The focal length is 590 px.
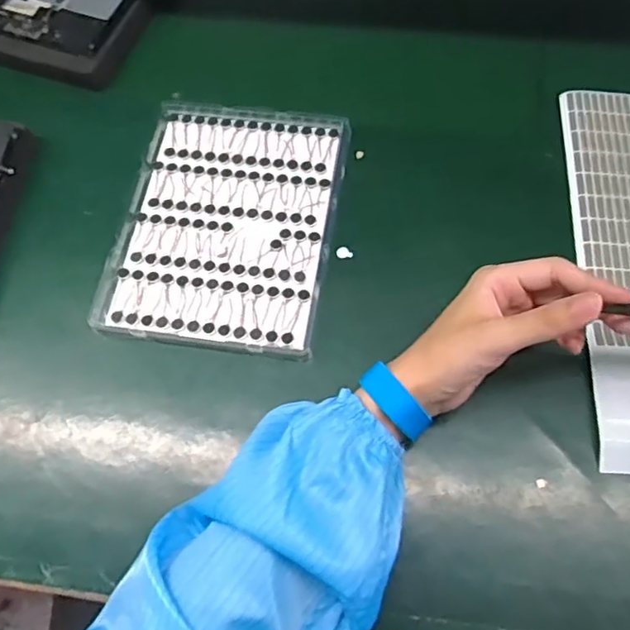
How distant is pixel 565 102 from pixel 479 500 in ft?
1.143

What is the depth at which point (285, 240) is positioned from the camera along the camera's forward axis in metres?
0.470

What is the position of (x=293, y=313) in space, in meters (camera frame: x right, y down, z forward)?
(-0.016, -0.001, 0.445)

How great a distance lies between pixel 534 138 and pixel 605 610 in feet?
1.196

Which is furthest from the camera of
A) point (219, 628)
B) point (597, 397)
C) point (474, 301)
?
point (597, 397)

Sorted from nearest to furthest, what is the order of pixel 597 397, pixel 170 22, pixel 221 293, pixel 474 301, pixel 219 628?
1. pixel 219 628
2. pixel 474 301
3. pixel 597 397
4. pixel 221 293
5. pixel 170 22

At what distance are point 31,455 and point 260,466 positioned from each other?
7.19 inches

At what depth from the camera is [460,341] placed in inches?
13.85

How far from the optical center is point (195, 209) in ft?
1.590

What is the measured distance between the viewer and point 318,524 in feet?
1.077

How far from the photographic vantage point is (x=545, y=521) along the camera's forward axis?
1.281 feet

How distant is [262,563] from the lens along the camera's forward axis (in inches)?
13.23

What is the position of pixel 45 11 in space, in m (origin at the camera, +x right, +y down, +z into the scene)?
(-0.254, -0.287, 0.558)

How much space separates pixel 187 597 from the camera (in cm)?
33.5

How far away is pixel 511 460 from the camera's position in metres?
0.405

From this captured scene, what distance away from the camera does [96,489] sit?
1.367 ft

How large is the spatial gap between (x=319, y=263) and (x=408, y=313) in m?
0.079

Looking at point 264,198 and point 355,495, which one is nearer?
point 355,495

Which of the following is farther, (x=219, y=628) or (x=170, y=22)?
(x=170, y=22)

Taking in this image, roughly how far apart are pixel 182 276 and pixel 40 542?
203mm

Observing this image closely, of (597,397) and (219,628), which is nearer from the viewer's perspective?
(219,628)

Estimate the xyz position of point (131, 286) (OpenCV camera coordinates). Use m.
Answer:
(-0.141, -0.023, 0.462)

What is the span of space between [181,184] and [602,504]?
1.296 feet
